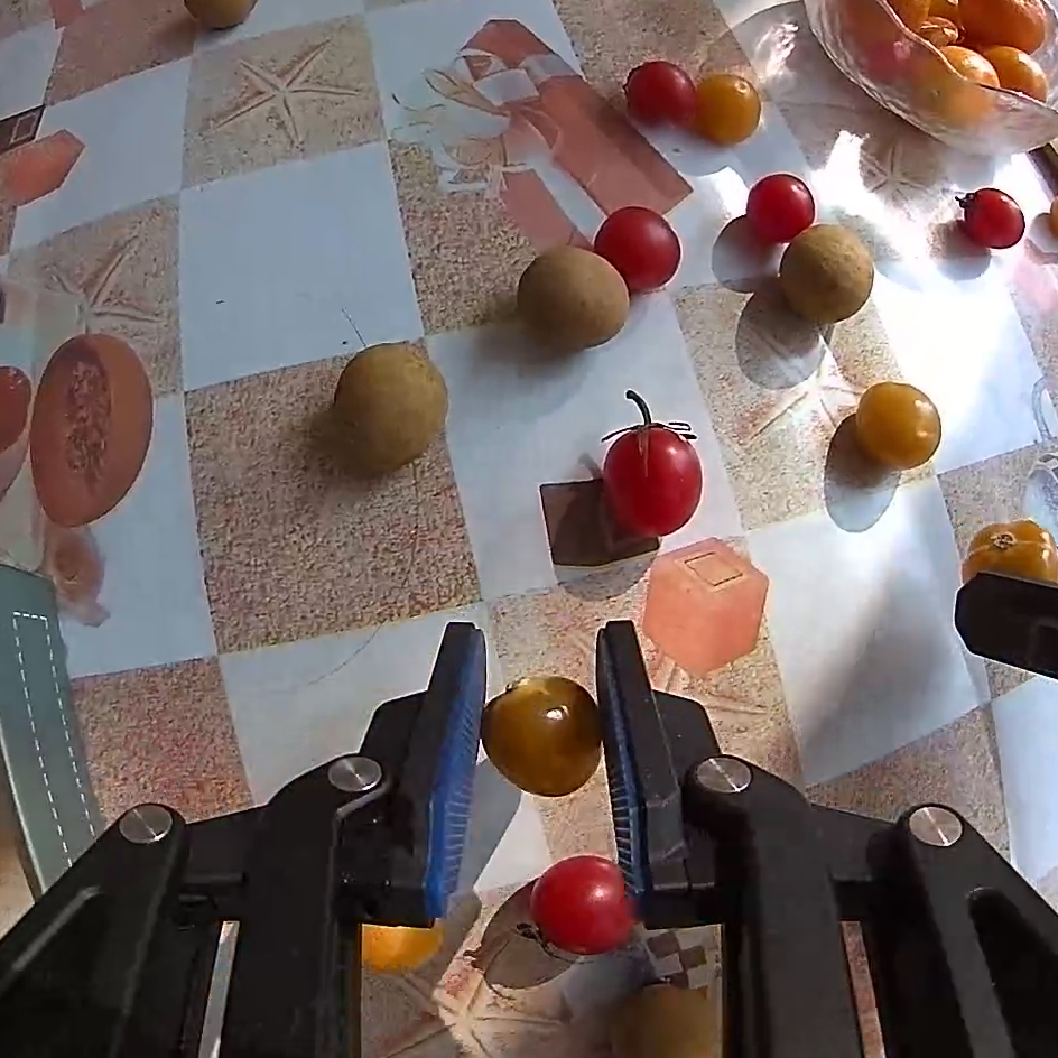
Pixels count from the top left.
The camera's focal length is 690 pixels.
Give me the width of the dull yellow fruit at pixel (388, 414), please. (in mm)
Answer:
Best guess: 26 millimetres.
In this picture, how far from the camera is the small orange tomato at pixel (1023, 550)? (in mm)
Answer:
Roughly 127 millimetres.
Q: distance between the small orange tomato at pixel (1023, 550) and the brown fruit at pixel (824, 272)? (in mm)
Answer:
Close to 83 millimetres.
